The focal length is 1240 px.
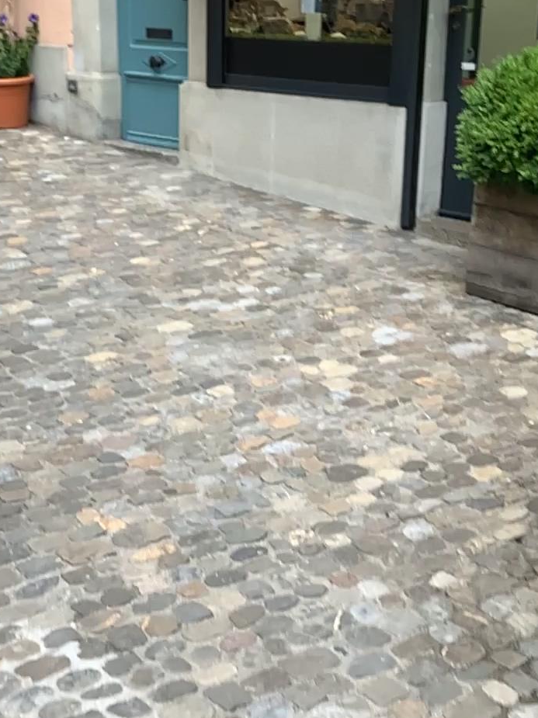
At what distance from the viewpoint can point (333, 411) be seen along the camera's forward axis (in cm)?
429

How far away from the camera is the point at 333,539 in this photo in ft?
11.2

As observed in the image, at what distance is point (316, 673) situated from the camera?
9.18ft

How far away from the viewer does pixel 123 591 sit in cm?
310

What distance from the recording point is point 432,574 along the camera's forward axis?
10.7ft

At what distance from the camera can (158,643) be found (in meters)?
2.88

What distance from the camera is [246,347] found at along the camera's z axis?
15.9 feet
